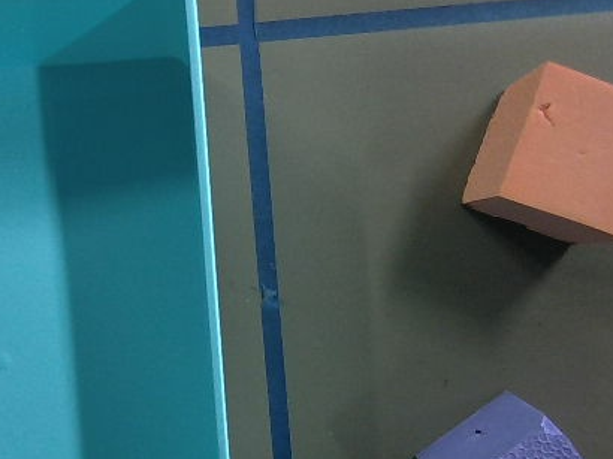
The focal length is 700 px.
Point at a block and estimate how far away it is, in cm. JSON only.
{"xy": [576, 145], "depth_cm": 30.0}
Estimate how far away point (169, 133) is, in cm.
35.7
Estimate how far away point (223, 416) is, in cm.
26.9
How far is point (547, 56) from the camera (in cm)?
35.2
